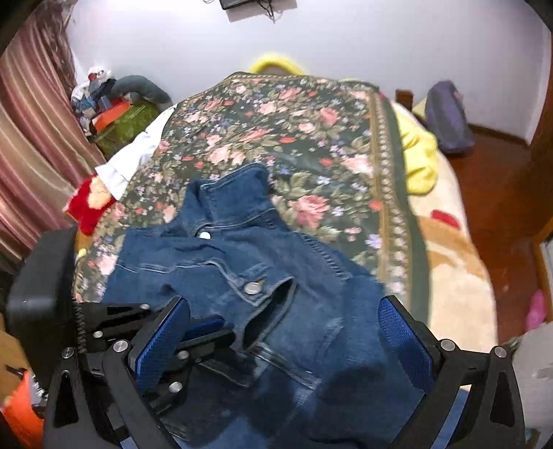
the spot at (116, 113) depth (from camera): 115.7 cm
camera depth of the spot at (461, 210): 35.1 cm
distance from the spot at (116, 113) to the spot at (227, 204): 156.0 cm
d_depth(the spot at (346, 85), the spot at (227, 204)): 18.6 cm
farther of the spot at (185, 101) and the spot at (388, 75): the spot at (388, 75)
